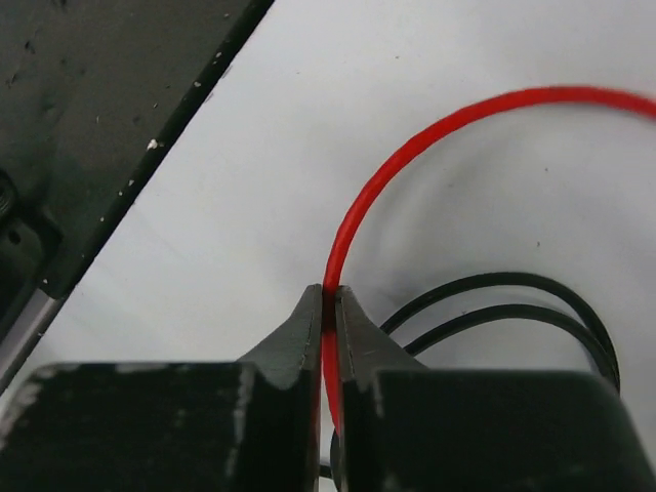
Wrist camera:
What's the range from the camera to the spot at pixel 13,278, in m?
0.195 metres
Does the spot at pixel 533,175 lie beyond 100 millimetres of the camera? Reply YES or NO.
YES
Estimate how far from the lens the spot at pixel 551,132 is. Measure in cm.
14.2 centimetres
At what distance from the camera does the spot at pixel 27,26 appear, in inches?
6.1 inches
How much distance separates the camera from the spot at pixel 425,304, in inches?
6.4 inches
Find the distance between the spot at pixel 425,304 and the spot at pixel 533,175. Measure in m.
0.063 metres
